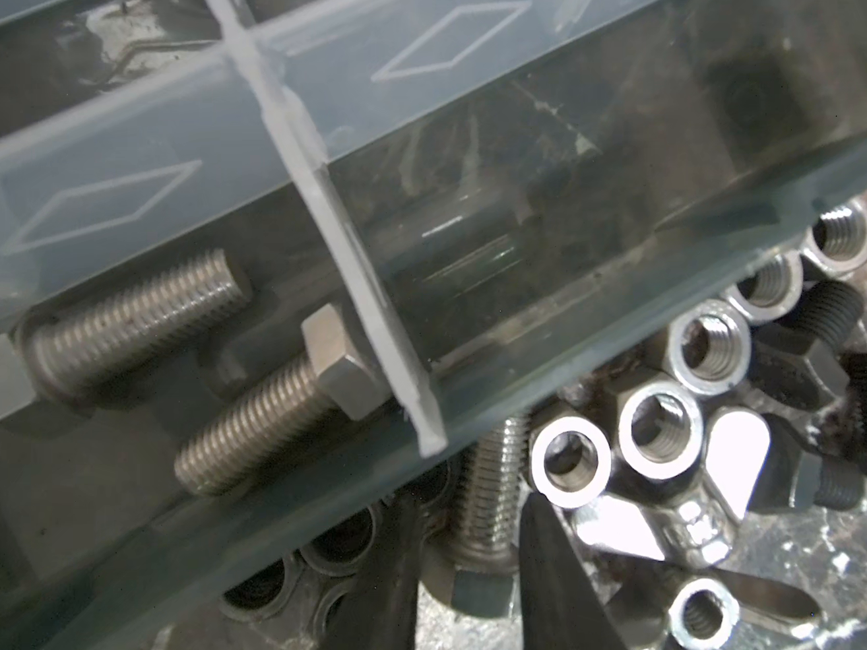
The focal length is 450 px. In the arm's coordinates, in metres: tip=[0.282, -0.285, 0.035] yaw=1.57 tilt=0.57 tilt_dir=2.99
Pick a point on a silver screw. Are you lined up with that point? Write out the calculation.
Silver screw: at (488, 475)
Going straight down, the gripper lands at: (461, 498)
Error right in the image: about 0.007 m
Error up in the image: about 0.006 m
Image right, in the arm's axes = (cos(yaw), sin(yaw)) = (cos(1.57), sin(1.57)) = (0.001, 1.000)
Image up, in the arm's axes = (-sin(yaw), cos(yaw)) = (-1.000, 0.001)
Move = error right * image right + error up * image up = 0.007 * (0.001, 1.000) + 0.006 * (-1.000, 0.001) = (-0.006, 0.007) m
Target = tip + move = (0.282, -0.285) + (-0.006, 0.007) = (0.276, -0.278) m
Distance to move = sqrt((-0.006)^2 + 0.007^2) = 0.009 m
Lined up (within 0.02 m)? 0.009 < 0.02, so yes
